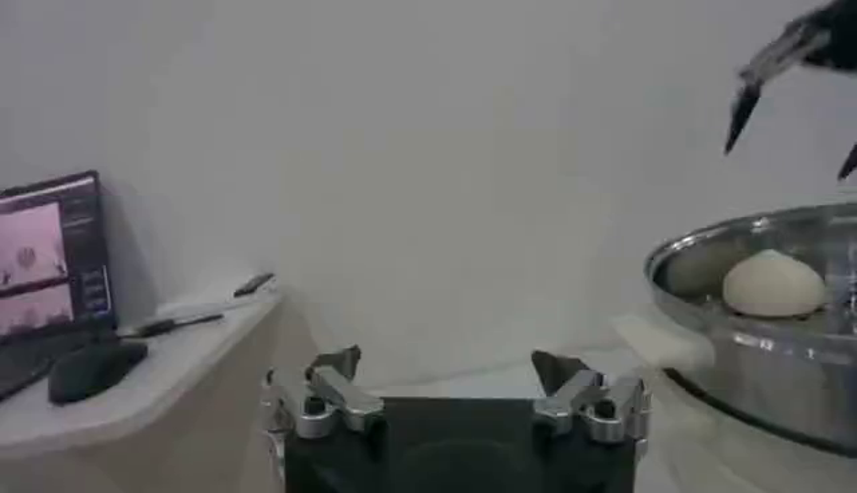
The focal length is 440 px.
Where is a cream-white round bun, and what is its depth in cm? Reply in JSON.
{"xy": [771, 284], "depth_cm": 39.7}
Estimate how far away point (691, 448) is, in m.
0.334
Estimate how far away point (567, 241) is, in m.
0.665
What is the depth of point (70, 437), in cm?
38.5
